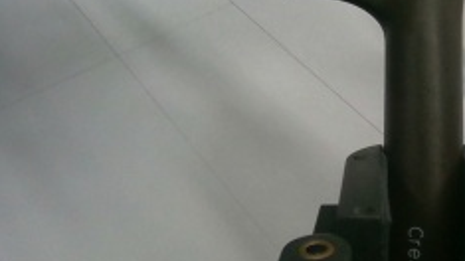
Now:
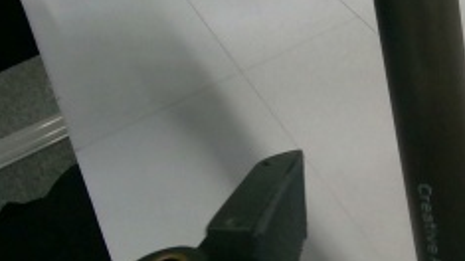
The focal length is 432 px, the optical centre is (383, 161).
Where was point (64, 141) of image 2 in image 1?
out of view
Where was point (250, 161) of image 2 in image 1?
[127, 135]
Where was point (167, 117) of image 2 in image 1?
[40, 99]
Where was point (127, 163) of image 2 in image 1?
out of view
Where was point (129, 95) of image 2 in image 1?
out of view
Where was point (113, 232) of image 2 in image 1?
out of view
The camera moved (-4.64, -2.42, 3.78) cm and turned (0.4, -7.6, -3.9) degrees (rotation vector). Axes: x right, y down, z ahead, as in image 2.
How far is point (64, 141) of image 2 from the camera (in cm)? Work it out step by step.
In image 1: out of view, so can't triangulate
Depth by eye ≈ 112.8 cm
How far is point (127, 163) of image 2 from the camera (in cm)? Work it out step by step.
In image 1: out of view, so can't triangulate
Depth by eye ≈ 24.4 cm
